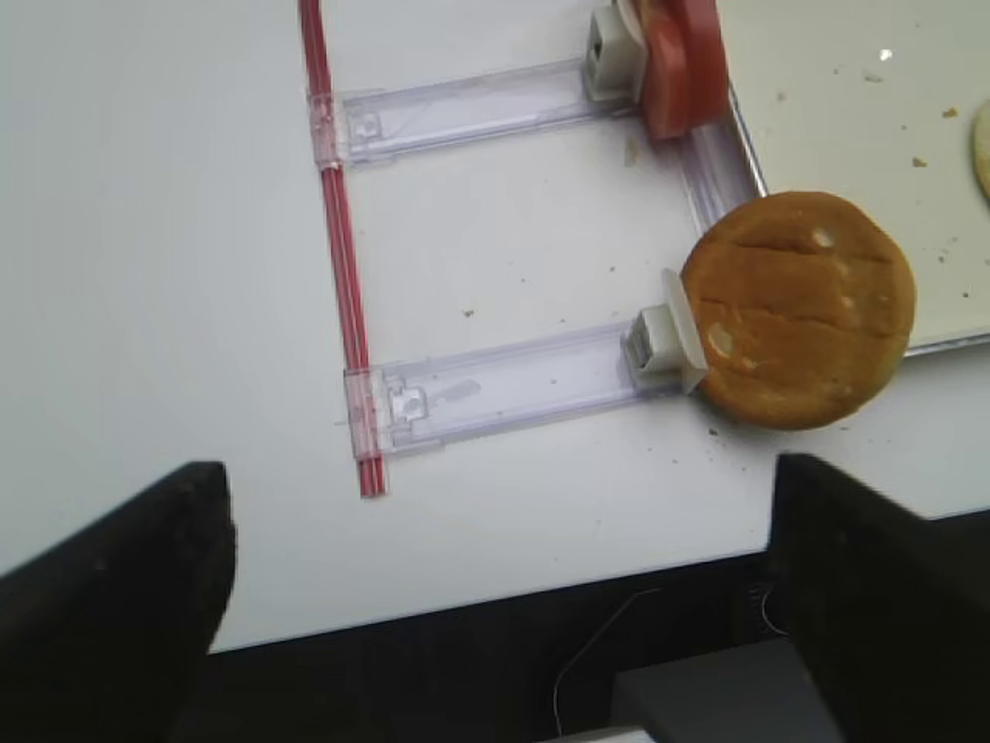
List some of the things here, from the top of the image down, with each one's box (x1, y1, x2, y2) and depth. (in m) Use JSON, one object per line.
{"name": "red plastic object", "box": [299, 0, 385, 497], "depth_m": 0.344}
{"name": "red plastic object", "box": [637, 0, 729, 139], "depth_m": 0.307}
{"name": "beige tray", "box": [719, 0, 990, 351], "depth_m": 0.357}
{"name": "brown bun", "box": [682, 192, 916, 429], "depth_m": 0.276}

